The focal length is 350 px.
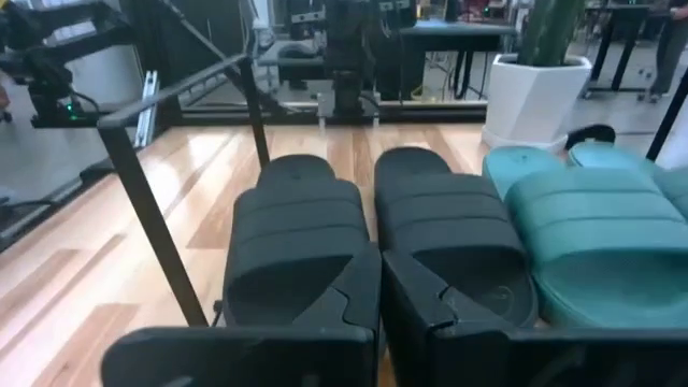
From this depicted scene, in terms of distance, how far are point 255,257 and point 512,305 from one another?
14.9 centimetres

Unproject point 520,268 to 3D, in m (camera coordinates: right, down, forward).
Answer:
(0.110, 0.046, 0.218)

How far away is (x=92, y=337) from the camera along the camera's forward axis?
0.866ft

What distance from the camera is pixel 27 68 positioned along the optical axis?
649mm

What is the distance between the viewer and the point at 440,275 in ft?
0.704

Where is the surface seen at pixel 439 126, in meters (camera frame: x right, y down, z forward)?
(0.189, -0.138, 0.701)

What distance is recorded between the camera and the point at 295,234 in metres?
0.206

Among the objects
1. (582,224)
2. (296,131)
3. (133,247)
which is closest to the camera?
(582,224)

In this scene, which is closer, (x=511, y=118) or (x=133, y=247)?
(x=133, y=247)

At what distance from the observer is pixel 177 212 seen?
41.9 centimetres

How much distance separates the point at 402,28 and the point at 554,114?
0.261 m

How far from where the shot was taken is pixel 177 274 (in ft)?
0.590

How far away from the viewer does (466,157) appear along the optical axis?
0.559 m

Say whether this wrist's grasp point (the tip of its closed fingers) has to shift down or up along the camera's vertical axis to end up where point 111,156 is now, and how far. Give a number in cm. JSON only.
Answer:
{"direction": "up", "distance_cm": 3.5}

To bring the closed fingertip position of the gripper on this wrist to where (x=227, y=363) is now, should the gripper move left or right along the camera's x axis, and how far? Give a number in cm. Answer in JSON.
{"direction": "left", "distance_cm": 2.3}

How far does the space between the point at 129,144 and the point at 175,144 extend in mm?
522

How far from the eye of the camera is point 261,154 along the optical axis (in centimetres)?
37.1

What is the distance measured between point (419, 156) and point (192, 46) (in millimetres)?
553

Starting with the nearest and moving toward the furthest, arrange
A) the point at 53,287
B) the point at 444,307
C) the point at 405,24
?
the point at 444,307 < the point at 53,287 < the point at 405,24

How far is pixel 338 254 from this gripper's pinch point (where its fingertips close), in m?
0.089

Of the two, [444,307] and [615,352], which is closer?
[615,352]

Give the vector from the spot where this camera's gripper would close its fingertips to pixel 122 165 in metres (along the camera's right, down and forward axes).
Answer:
(-0.106, -0.031, 0.039)

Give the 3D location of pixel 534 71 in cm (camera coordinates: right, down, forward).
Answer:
(26.5, -17.2, 48.3)

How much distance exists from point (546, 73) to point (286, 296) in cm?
48.2

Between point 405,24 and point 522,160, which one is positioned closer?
point 522,160

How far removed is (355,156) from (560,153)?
0.332m

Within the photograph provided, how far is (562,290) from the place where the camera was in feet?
0.689
